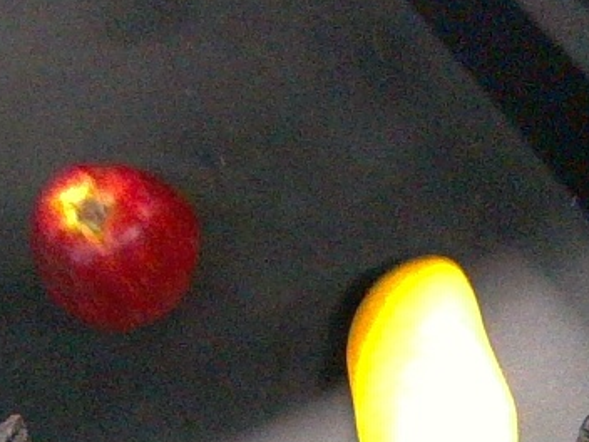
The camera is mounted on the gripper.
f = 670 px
**mango visible? Answer yes or no.**
Yes

**Is it the point at (17,437) or the point at (236,163) that's farther from the camera? Tell me briefly.**
The point at (236,163) is the farther one.

